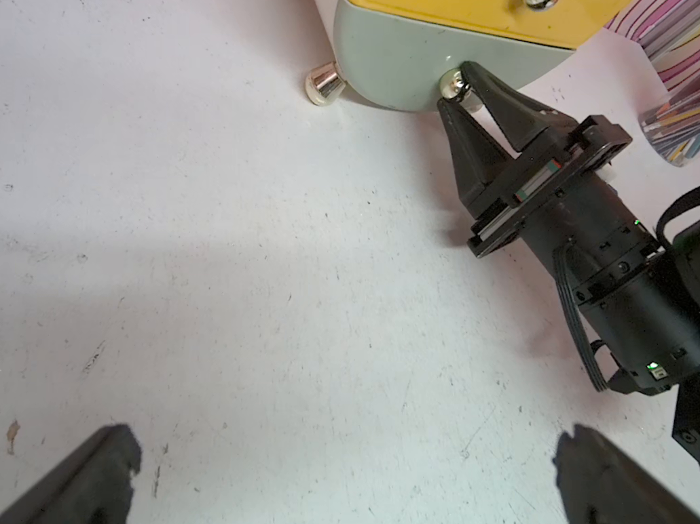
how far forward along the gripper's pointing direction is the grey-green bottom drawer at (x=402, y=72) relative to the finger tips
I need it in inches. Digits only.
9.3
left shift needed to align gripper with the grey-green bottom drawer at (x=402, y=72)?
No.
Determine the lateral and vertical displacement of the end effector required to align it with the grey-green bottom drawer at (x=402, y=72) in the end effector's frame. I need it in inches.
right 1.5, then up 0.8
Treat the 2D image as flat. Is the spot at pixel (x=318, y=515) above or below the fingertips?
Below.
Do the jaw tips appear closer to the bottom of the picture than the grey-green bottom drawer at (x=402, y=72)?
Yes.
